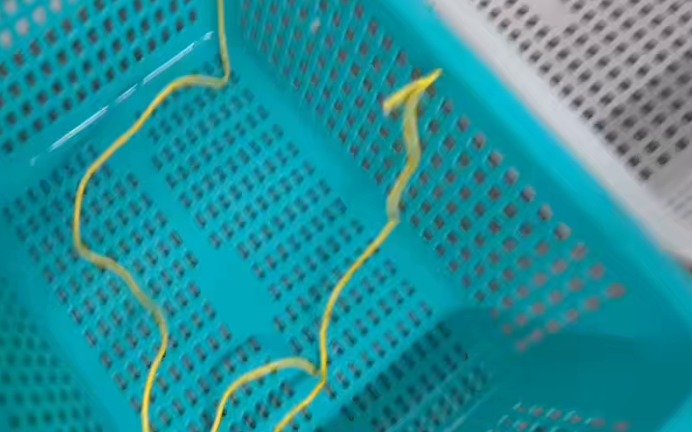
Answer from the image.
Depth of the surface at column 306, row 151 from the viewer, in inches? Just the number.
14.4
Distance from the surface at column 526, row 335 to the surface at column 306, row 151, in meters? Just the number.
0.157
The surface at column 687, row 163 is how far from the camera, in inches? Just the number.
15.7
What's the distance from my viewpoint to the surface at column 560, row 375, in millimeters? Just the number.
302
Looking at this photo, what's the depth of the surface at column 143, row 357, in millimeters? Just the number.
306
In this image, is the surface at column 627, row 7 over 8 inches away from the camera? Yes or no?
yes
